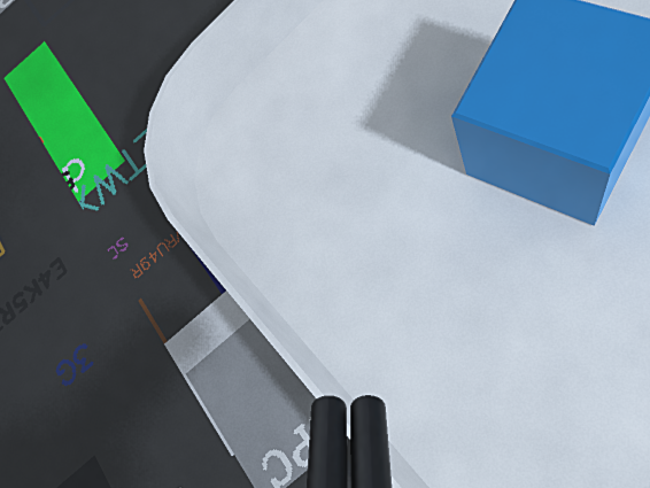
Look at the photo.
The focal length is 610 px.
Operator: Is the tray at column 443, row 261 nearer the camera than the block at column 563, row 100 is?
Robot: no
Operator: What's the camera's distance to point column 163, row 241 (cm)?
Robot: 28.1 cm
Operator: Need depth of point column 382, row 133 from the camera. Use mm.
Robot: 258 mm
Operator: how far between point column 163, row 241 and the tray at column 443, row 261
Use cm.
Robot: 13.0 cm
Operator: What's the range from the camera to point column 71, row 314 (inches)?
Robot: 11.3 in
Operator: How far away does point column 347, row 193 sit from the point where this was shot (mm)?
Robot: 255 mm
